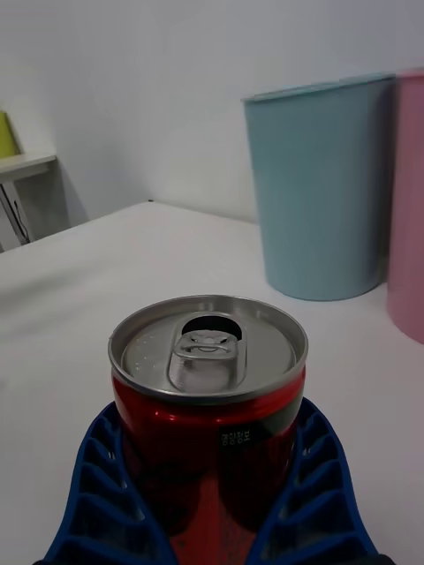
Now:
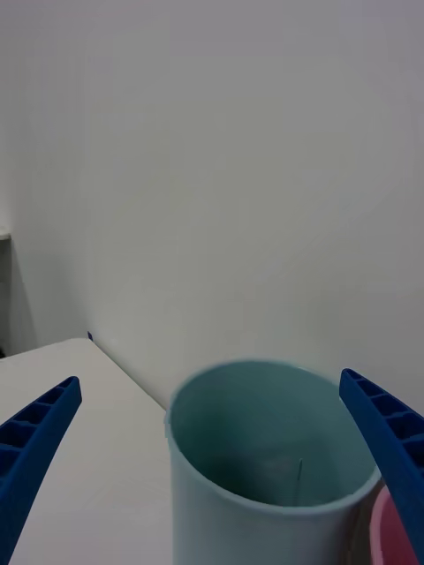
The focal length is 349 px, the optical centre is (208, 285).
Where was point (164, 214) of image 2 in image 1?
[203, 26]
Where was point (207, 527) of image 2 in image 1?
[285, 142]
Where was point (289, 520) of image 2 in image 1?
[341, 93]
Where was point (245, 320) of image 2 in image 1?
[288, 82]
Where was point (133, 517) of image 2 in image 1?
[226, 260]
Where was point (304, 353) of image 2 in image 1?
[341, 77]
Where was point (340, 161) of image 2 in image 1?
out of view
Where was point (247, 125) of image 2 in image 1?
out of view
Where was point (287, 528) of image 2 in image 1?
[340, 103]
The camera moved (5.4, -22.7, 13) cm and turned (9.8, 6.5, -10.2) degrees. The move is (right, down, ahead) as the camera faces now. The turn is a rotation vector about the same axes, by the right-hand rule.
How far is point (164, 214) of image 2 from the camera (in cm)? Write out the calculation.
In image 1: (203, 26)
Lens distortion: too large to triangulate
Depth by eye ≈ 50.8 cm
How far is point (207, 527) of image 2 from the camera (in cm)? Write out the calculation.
In image 1: (285, 142)
Lens distortion: too large to triangulate
Depth by eye ≈ 22.7 cm
